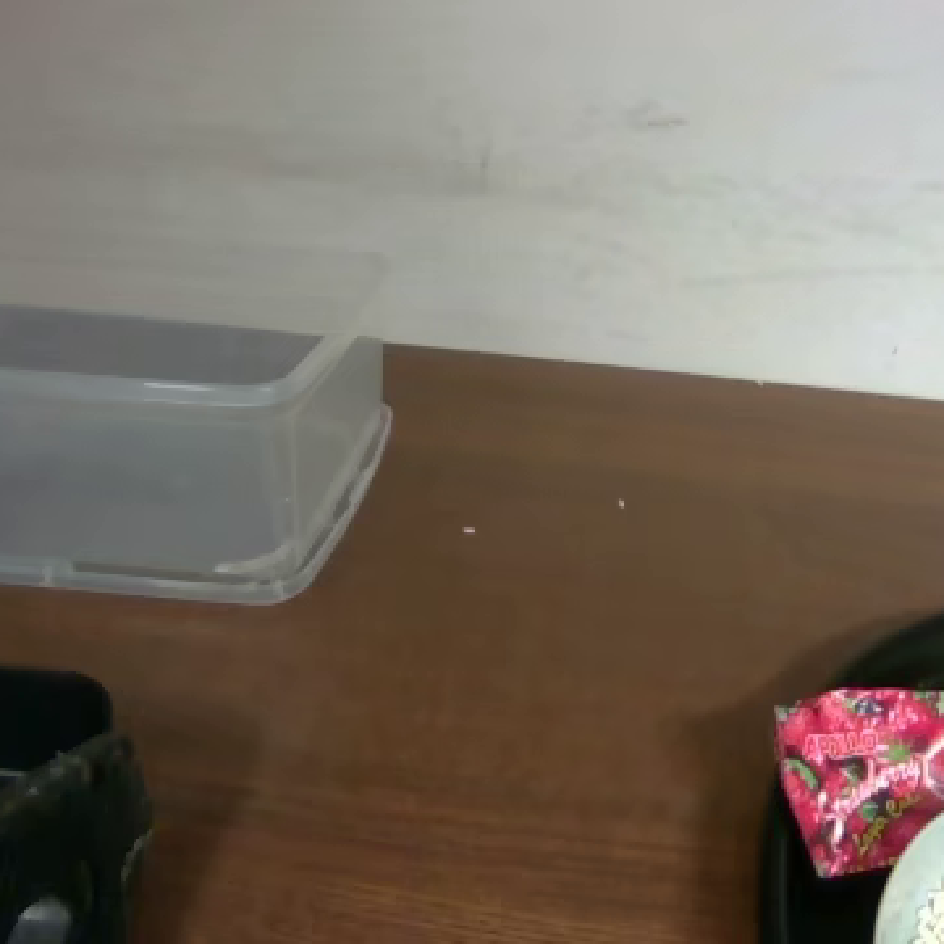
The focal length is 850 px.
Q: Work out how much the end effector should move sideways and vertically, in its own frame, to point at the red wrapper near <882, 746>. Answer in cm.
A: Right by 11.2 cm / down by 14.5 cm.
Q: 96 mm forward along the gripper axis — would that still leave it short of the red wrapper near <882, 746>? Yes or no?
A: Yes.
